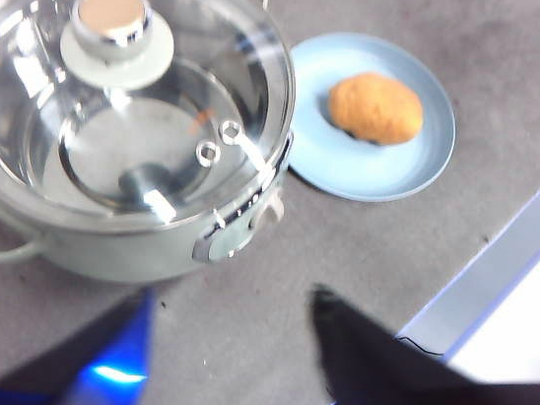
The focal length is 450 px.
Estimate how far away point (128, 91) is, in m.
0.284
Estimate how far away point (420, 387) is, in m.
0.077
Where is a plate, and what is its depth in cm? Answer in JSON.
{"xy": [357, 169], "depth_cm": 45.4}
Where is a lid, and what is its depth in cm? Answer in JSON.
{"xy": [144, 134], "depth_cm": 34.3}
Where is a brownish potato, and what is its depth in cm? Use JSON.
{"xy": [372, 105], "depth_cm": 43.2}
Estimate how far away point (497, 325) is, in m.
0.418
